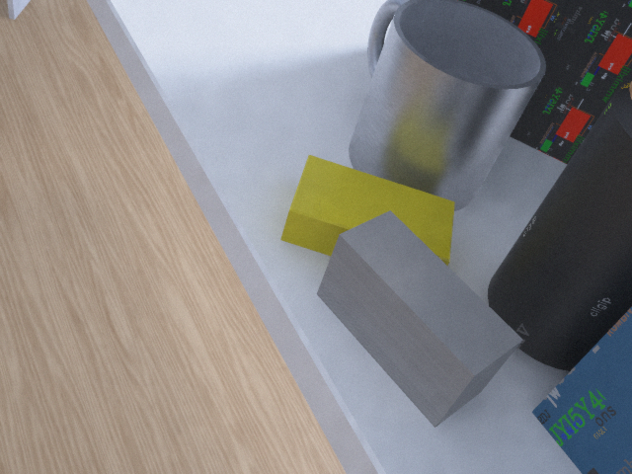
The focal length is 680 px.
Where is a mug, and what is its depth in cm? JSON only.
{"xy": [437, 107], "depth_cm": 32.9}
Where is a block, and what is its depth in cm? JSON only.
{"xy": [359, 200], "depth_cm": 33.7}
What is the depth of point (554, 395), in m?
0.289
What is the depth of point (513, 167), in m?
0.427
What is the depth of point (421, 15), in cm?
36.9
